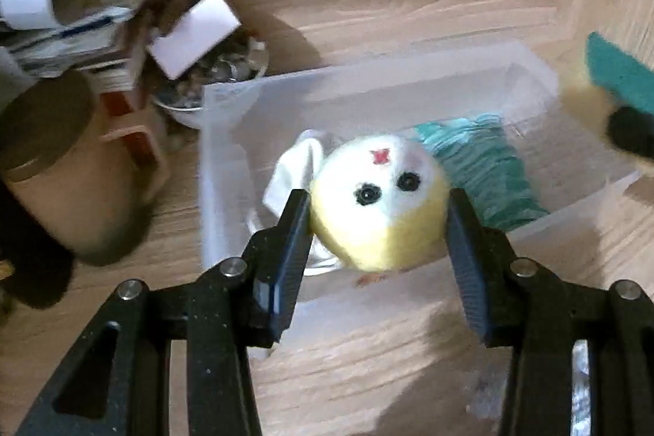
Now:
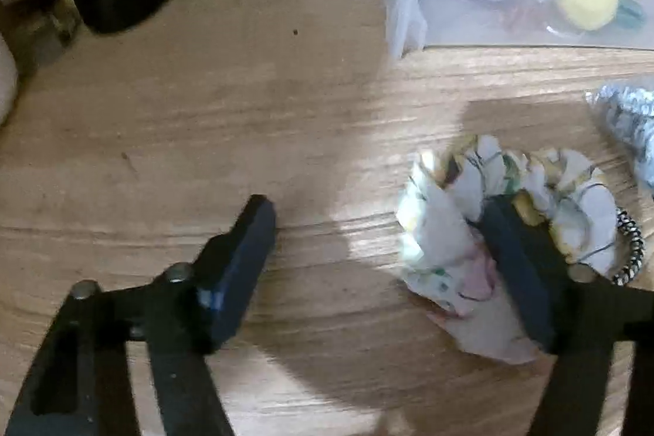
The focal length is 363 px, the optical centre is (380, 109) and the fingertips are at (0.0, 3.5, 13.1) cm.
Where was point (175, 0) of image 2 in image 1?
[80, 275]
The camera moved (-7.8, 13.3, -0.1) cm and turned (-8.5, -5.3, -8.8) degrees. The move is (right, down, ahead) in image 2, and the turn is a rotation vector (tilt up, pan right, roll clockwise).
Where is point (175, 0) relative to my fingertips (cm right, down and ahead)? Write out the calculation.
Same point in image 1: (80, 275)
Lens distortion: too large to triangulate
Depth by eye: about 21.1 cm
Right of the camera: about -14.0 cm
Down from the camera: about -7.4 cm
From the fingertips = (right, down, depth) - fingertips = (-14.0, -7.4, 21.1) - (0.0, 3.5, 13.1) = (-14.0, -10.9, 8.0) cm
Between the fingers? no
